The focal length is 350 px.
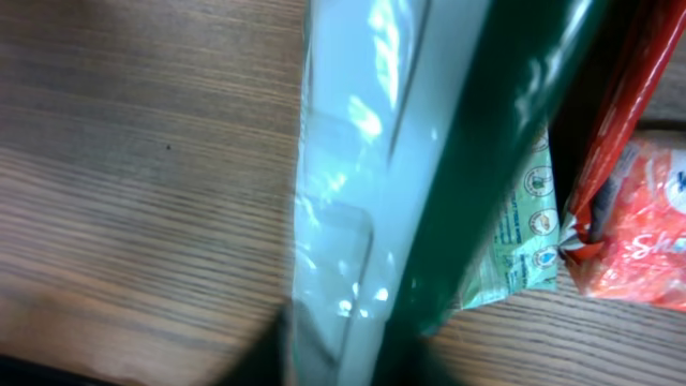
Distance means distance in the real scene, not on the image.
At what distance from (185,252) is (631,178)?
23.4 centimetres

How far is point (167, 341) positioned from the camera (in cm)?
27.3

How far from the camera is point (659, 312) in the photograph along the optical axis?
184 millimetres

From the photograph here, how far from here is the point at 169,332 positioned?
26.7cm

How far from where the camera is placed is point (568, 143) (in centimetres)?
15.2

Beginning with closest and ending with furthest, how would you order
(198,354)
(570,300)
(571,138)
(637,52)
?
(637,52)
(571,138)
(570,300)
(198,354)

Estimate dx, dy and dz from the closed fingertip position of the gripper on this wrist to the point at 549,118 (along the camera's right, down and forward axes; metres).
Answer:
(0.087, -0.065, 0.048)

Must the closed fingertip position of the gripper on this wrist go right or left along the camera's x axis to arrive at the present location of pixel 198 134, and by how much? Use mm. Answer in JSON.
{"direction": "left", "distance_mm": 73}

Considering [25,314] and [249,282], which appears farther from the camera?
[25,314]

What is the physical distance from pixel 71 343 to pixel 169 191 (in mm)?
211

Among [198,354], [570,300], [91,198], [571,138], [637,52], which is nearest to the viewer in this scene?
[637,52]

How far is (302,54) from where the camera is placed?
0.15m

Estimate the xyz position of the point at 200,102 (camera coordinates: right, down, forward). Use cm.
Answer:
(-6.9, -4.5, 17.3)

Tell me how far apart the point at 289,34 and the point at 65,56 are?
0.389 feet

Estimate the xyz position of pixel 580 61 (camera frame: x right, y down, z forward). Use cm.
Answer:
(9.5, -5.1, 13.5)

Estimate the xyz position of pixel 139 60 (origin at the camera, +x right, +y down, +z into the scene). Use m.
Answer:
(-0.097, -0.064, 0.168)

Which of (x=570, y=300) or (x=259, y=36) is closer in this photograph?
(x=259, y=36)

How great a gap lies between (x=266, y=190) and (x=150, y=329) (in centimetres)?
17.2

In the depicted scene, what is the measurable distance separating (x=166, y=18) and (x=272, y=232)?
0.391ft

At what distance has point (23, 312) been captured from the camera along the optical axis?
0.945ft

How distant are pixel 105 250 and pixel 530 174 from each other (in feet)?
0.85

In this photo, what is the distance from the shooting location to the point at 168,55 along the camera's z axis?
165 millimetres

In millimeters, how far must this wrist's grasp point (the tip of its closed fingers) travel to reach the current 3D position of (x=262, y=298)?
149

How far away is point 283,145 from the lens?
17.6cm

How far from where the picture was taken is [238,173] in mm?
188

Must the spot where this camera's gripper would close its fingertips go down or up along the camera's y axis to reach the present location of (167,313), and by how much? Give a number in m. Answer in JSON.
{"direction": "down", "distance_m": 0.055}

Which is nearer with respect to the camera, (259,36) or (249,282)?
(259,36)
